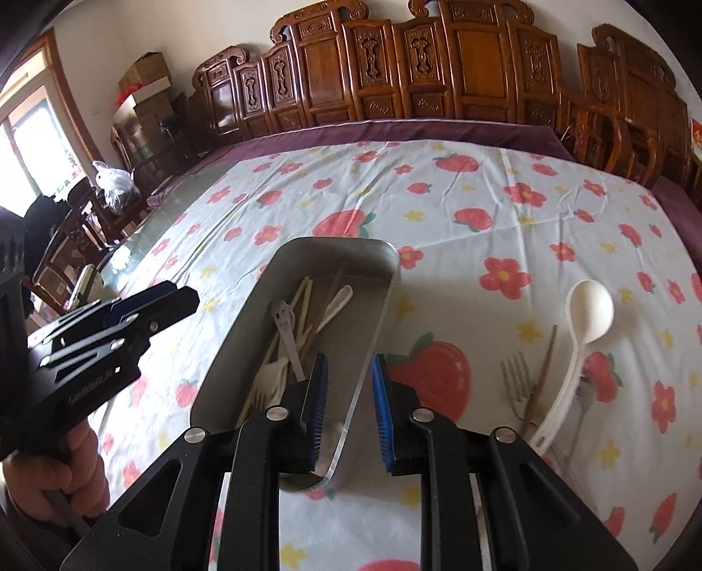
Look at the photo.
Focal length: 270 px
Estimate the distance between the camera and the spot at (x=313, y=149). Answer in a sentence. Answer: Along the camera's viewing axis, the spot at (x=313, y=149) is 22.5 inches out.
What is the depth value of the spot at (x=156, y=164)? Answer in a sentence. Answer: The range from the camera to the spot at (x=156, y=164) is 48.2 inches.
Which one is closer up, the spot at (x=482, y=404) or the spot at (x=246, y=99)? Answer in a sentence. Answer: Between the spot at (x=482, y=404) and the spot at (x=246, y=99), the one more in the foreground is the spot at (x=482, y=404).
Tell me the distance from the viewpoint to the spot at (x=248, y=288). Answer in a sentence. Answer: The distance between the lens and the spot at (x=248, y=288) is 12.5 inches.
